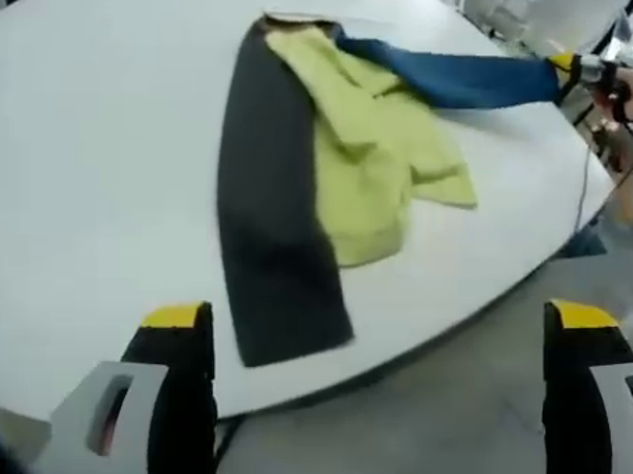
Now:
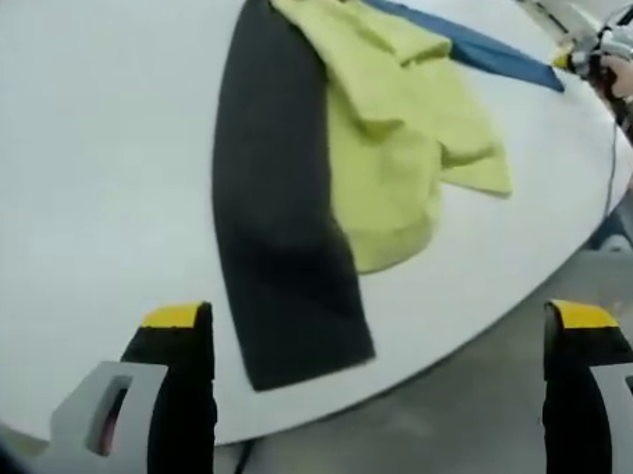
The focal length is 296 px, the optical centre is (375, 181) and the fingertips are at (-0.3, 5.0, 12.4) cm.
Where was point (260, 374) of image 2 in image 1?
[251, 352]
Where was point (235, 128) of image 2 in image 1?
[237, 150]
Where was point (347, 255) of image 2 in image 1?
[330, 252]
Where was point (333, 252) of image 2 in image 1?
[318, 250]
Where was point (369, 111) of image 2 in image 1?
[347, 136]
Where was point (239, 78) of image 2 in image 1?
[240, 107]
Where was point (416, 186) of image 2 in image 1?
[389, 197]
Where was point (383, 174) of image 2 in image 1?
[361, 187]
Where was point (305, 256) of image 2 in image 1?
[294, 251]
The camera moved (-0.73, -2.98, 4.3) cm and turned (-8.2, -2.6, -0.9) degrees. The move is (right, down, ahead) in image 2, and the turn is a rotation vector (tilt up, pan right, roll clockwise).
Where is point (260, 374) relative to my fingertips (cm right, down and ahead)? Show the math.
Match in image 1: (251, 352)
Lens distortion: too large to triangulate
Estimated depth: about 15.1 cm
Right of the camera: about -7.5 cm
Down from the camera: about 12.6 cm
Offset = (right, down, depth) - fingertips = (-7.5, 12.6, 15.1) - (-0.3, 5.0, 12.4) = (-7.2, 7.6, 2.7) cm
Between the fingers? no
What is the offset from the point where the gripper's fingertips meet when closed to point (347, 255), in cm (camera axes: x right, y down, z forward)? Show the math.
Match in image 1: (330, 252)
Lens distortion: small
Corrected for the turn = (330, 252) rotated by (8.2, 2.6, 0.9) degrees = (344, 208)
Disparity in y = 208 - 255 = -47 px
Pixels from centre = 208 - 181 = 27 px
Depth = (focal length * move down - pixels from centre * move ahead) / disparity = (296 * (-2.98) - 27 * 4.3) / (-47) = (-882.08 - 116.1) / (-47) = -998.18 / (-47) = 21.2 cm
Right of the camera = (x - centre x) * depth / focal length = (347 - 375) * 21.2 / 296 = -2.0 cm
Down from the camera = (y - centre y) * depth / focal length = (255 - 181) * 21.2 / 296 = 5.3 cm
Offset = (right, down, depth) - fingertips = (-2.0, 5.3, 21.2) - (-0.3, 5.0, 12.4) = (-1.7, 0.3, 8.8) cm
Between the fingers? no
